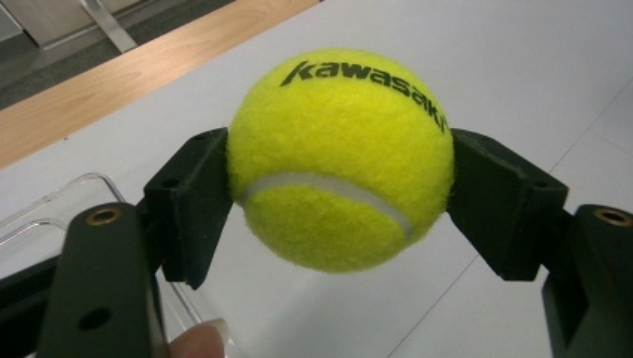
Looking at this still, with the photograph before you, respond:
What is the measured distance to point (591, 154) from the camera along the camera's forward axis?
0.273 metres

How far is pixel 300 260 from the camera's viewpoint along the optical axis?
99 mm

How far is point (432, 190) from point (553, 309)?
38mm

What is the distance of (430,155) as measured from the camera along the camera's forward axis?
0.291ft

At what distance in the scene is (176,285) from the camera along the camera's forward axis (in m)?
0.214

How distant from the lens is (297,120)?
84mm

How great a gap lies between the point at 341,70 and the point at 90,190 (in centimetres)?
24.9

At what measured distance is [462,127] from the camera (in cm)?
28.8

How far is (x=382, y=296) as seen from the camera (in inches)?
8.34

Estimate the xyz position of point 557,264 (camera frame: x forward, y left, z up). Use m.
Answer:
(0.074, -0.056, -0.020)

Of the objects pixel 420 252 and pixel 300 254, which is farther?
pixel 420 252

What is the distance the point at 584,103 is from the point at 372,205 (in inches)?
13.09

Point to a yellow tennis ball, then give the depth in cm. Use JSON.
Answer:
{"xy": [339, 157], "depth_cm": 8.1}

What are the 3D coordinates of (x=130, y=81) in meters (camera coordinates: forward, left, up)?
(0.345, 0.200, 0.105)

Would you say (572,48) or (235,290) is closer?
(235,290)

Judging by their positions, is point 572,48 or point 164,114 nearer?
point 164,114

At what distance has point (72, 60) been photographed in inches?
52.74

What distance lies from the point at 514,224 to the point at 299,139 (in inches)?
2.26

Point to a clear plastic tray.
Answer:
(52, 208)
